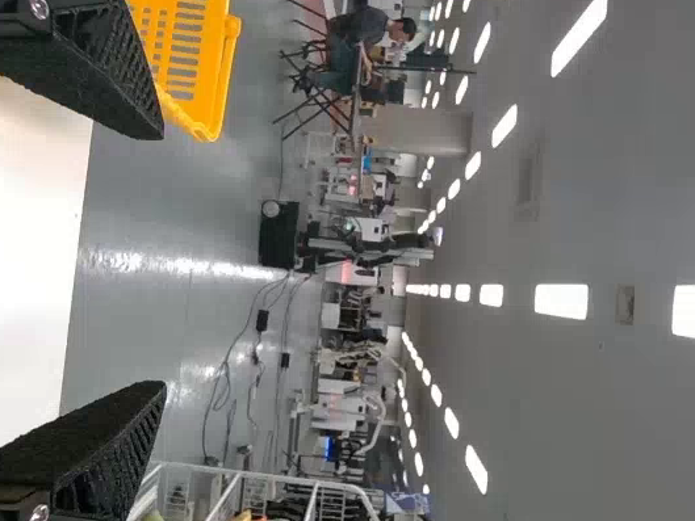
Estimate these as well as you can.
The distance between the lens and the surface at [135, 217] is 2.3 m.
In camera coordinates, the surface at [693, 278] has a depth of 2.6 m.
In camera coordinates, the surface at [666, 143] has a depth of 3.0 m.
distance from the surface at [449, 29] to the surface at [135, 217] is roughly 9.4 m
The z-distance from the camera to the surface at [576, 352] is 4.1 m.
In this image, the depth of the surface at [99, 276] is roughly 2.0 m.
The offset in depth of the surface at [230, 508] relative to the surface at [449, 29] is -8.3 m.
